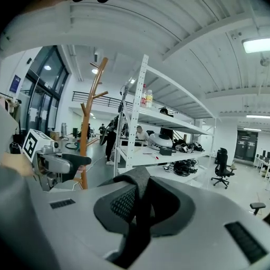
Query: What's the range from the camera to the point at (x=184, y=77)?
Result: around 1.613 m
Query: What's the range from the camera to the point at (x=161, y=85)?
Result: around 0.829 m
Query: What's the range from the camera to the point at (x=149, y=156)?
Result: around 0.793 m
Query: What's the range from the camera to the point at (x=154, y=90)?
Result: around 0.997 m
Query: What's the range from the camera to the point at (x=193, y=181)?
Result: around 1.579 m
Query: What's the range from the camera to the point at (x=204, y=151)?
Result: around 1.344 m
